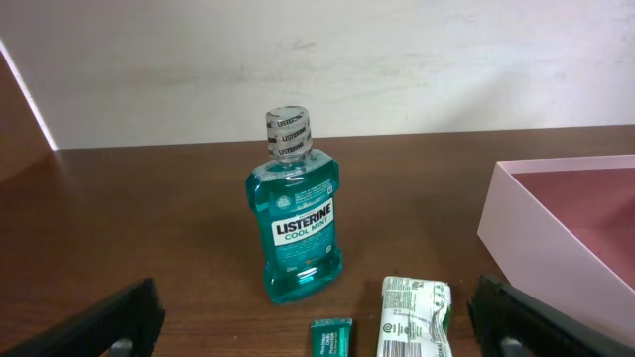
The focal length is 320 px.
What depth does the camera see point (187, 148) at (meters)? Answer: 0.619 meters
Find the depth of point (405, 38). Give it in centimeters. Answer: 53.3 centimeters
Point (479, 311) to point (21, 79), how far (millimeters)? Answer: 787 millimeters
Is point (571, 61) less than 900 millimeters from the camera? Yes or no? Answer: yes
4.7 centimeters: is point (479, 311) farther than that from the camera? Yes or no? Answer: yes
